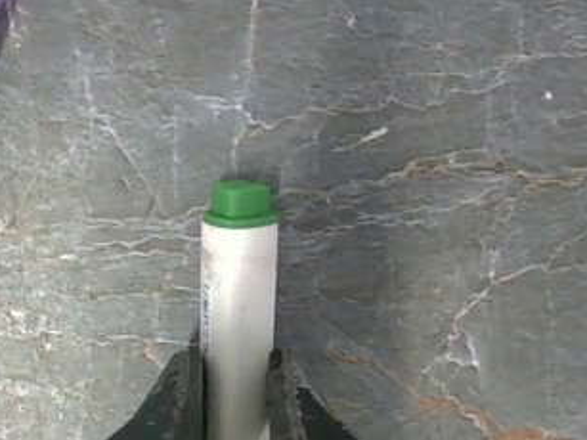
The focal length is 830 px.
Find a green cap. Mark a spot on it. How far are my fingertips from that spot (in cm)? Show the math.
Where the fingertips would meet: at (237, 367), depth ≈ 15.0 cm
Green cap: at (241, 199), depth ≈ 13.7 cm
Ahead = object depth − fingertip depth = 13.7 − 15.0 = -1.3 cm
Right of the fingertips ≈ 0.1 cm
Down from the fingertips ≈ -2.9 cm
Total distance = √(ahead² + right² + down²) = √((-1.3)² + 0.1² + (-2.9)²) = 3.2 cm
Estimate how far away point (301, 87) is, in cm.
14.3
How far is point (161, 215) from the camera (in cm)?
14.9
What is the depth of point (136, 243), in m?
0.150
